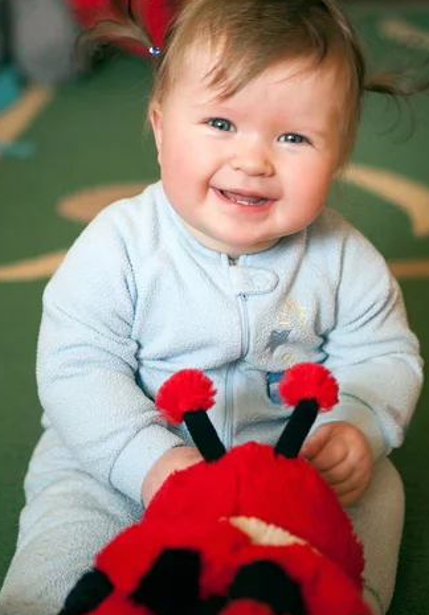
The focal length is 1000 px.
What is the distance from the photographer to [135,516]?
2.65ft

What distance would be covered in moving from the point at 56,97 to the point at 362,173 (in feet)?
2.46

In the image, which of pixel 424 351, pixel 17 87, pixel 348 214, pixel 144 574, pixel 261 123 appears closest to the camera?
pixel 144 574

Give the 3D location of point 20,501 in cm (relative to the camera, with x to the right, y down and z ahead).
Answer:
(-18, 18, 95)

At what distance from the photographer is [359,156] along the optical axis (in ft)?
5.69

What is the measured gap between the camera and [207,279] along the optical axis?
833 mm

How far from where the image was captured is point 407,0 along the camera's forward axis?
8.84 feet

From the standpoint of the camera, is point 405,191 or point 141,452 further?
point 405,191

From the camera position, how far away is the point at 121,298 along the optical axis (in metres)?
0.82

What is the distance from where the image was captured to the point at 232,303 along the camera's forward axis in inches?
32.7

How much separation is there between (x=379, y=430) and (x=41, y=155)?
110 centimetres

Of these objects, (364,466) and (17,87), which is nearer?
(364,466)

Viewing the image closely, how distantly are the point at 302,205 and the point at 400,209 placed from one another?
32.1 inches

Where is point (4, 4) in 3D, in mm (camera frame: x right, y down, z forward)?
(-454, -655, 2163)

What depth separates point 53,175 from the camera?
1.70 meters

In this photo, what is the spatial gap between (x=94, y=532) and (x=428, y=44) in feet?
5.64

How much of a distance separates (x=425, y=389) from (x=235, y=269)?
400 millimetres

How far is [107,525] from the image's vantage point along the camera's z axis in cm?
78

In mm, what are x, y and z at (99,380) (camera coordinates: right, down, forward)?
(-91, 58, 802)

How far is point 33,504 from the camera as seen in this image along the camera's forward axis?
827mm

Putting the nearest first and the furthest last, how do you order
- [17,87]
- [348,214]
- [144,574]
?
[144,574] < [348,214] < [17,87]

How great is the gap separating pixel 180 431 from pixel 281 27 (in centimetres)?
34

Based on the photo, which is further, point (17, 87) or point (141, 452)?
point (17, 87)
